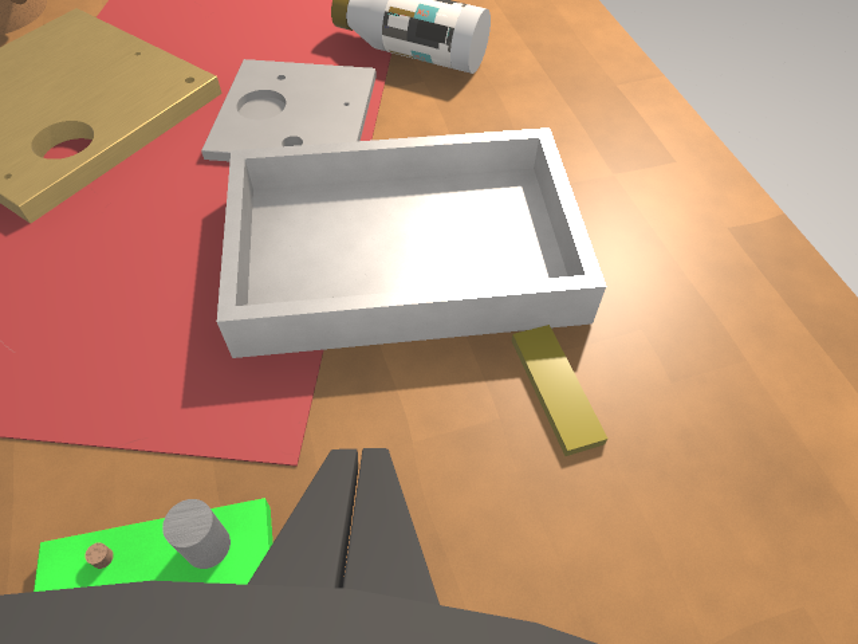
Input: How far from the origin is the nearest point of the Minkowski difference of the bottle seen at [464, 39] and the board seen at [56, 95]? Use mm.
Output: 106 millimetres
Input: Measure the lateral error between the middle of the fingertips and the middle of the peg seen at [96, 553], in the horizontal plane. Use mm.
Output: 135 millimetres
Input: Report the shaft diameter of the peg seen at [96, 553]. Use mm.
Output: 9 millimetres
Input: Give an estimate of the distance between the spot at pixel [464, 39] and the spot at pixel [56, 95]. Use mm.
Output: 299 millimetres
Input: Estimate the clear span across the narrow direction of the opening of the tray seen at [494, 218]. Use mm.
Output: 116 millimetres
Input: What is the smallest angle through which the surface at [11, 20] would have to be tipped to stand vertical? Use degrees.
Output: 2 deg
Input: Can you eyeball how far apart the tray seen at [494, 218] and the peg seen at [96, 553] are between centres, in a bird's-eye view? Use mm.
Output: 229 millimetres
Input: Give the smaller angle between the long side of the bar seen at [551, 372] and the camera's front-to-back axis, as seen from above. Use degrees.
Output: 18 deg
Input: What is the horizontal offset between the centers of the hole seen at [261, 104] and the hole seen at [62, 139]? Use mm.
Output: 136 millimetres
